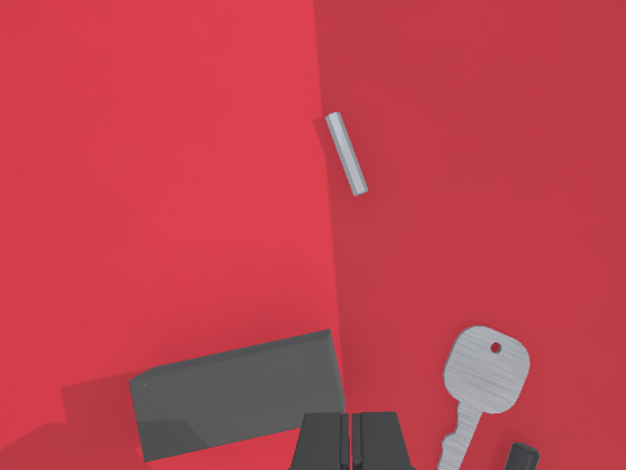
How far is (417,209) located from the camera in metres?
0.209

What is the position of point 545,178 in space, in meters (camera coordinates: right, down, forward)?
(0.085, -0.021, 0.207)

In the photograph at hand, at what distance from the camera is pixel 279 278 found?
0.692 feet

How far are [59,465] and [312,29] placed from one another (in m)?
0.178

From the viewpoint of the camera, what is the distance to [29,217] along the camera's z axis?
217 mm

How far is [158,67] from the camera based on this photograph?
217 mm

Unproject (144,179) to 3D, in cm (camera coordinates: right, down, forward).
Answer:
(-6.0, -2.0, 21.5)

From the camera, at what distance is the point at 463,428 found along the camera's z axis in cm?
20.2

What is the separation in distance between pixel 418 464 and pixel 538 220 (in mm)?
97

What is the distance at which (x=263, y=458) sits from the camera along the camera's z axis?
20.8 cm

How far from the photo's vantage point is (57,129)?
218mm

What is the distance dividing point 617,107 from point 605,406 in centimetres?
10.9

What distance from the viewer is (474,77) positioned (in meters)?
0.211
